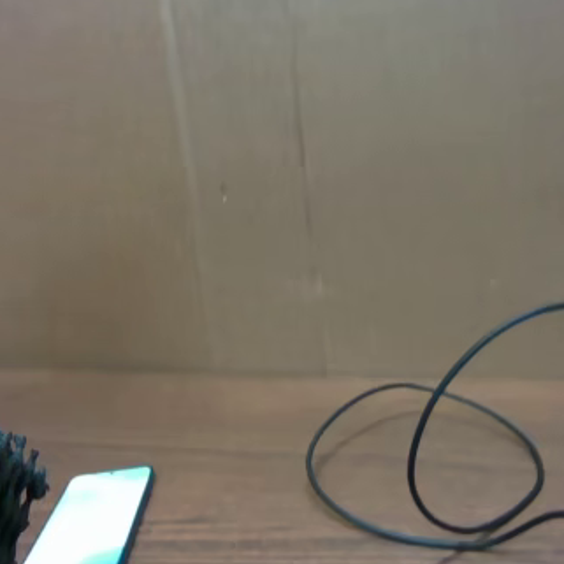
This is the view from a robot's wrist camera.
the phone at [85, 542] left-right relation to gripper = left
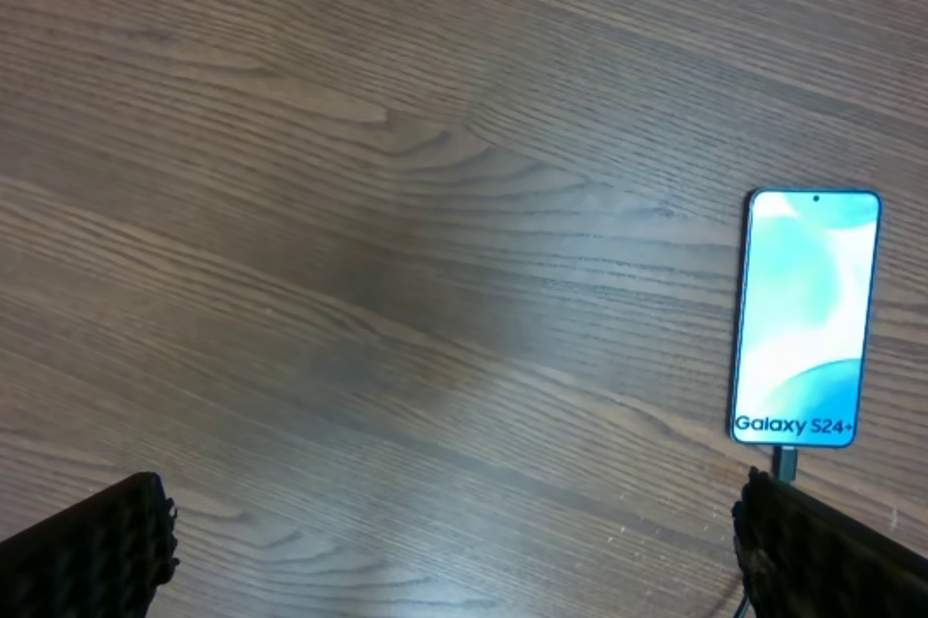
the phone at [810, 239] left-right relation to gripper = right
